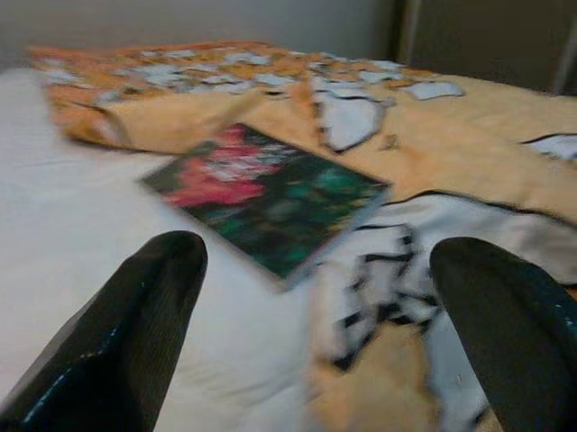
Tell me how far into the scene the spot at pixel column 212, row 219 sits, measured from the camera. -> 0.309 m
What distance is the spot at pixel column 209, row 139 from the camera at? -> 0.409 m
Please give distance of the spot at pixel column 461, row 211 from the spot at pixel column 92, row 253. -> 0.292 m
